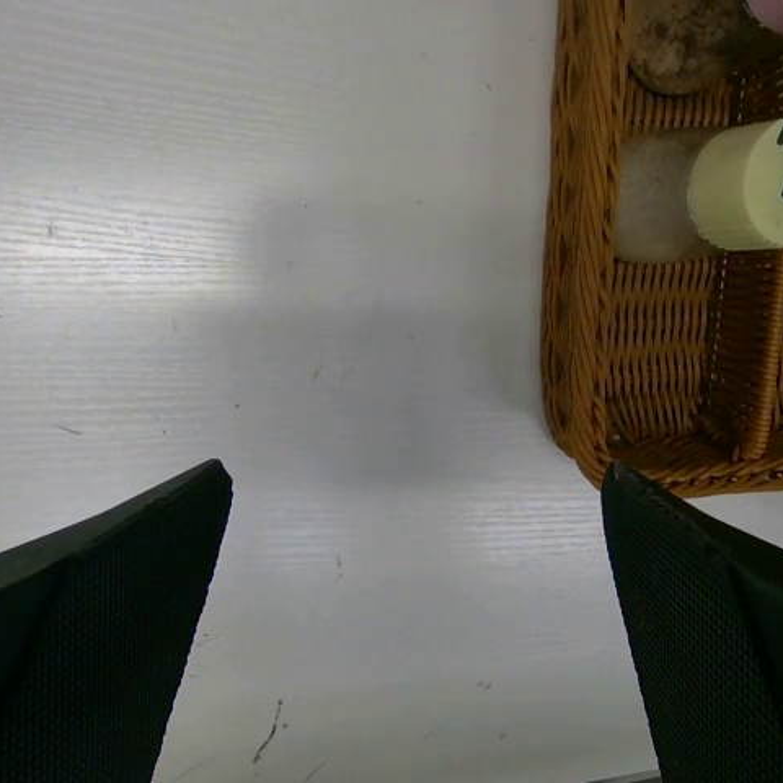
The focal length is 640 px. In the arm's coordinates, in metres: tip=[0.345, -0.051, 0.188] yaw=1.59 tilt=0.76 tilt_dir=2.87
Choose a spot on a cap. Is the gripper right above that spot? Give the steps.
Cap: pixel (769, 186)
Going straight down, the gripper lands at: (331, 372)
Error right in the image ≈ 0.144 m
Error up in the image ≈ 0.079 m
Image right, in the arm's axes = (cos(yaw), sin(yaw)) = (cos(1.59), sin(1.59)) = (-0.019, 1.000)
Image up, in the arm's axes = (-sin(yaw), cos(yaw)) = (-1.000, -0.019)
Move = error right × image right + error up × image up = 0.144 × (-0.019, 1.000) + 0.079 × (-1.000, -0.019) = (-0.082, 0.142) m
New position = tip + move = (0.345, -0.051) + (-0.082, 0.142) = (0.263, 0.091) m
Length of the move = √((-0.082)² + 0.142²) = 0.164 m
Lined up (within 0.02 m)? 0.164 ≥ 0.02, so no
